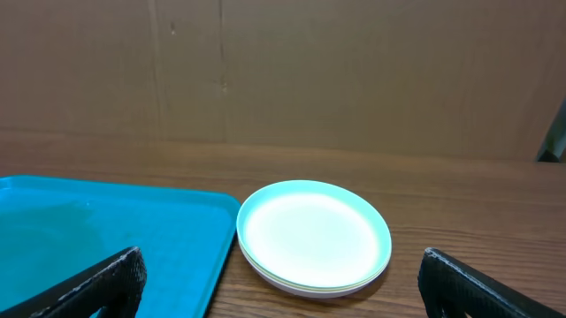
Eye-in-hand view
1. Depth comparison between the spot at (261,90) and the spot at (393,285): which is farther?
The spot at (261,90).
2. Depth comparison between the spot at (30,276) and the spot at (332,156): which is farther?
The spot at (332,156).
3. What's the distance from my viewpoint to the spot at (473,19)?
48.7 centimeters.
4. What's the z-distance of the spot at (283,110) from the camera?
59.7 centimeters.
5. Camera distance of the spot at (286,147)?
62.8 centimeters.
